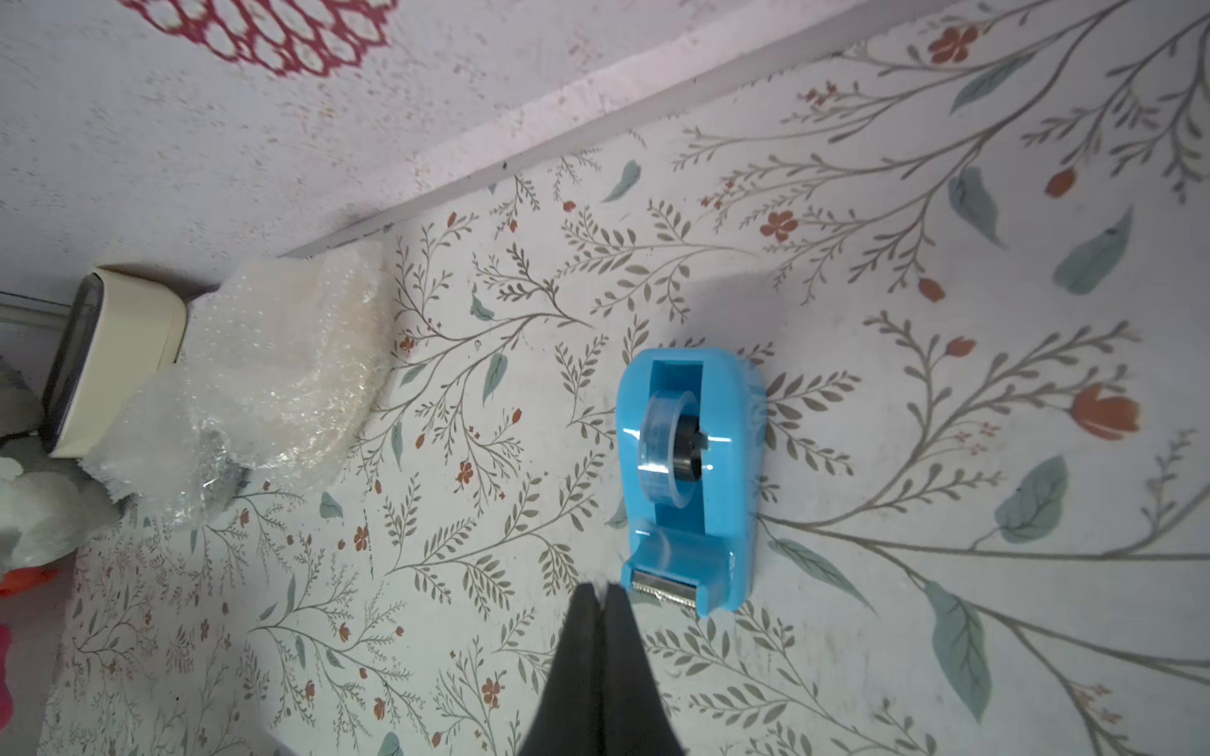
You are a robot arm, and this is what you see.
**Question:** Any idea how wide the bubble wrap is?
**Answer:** 13.7 centimeters.

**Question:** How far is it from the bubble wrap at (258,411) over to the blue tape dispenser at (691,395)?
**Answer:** 29.7 centimeters.

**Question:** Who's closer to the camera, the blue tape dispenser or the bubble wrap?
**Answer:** The blue tape dispenser.

